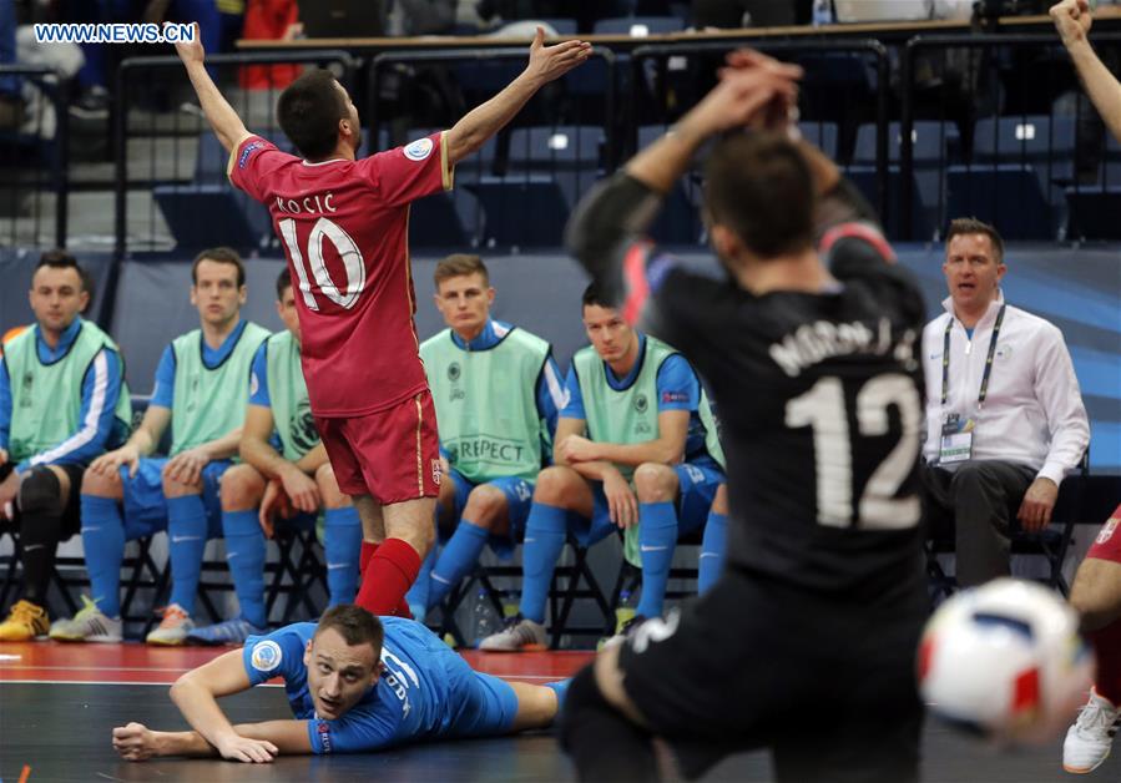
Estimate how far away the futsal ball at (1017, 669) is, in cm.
543.4
